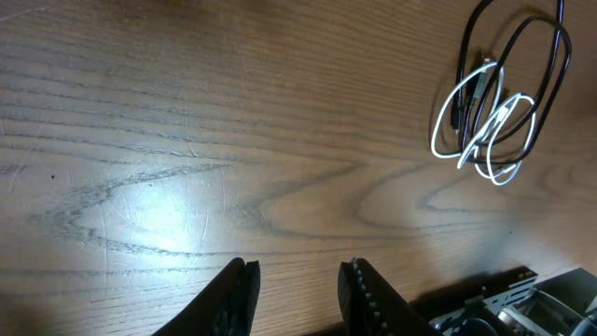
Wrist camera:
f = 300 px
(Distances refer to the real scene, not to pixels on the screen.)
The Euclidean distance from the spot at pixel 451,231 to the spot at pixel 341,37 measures 286 mm.
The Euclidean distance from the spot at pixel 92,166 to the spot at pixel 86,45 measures 64 mm.
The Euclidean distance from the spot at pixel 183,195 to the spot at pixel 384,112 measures 165 mm.
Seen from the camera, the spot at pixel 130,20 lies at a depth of 148 mm.
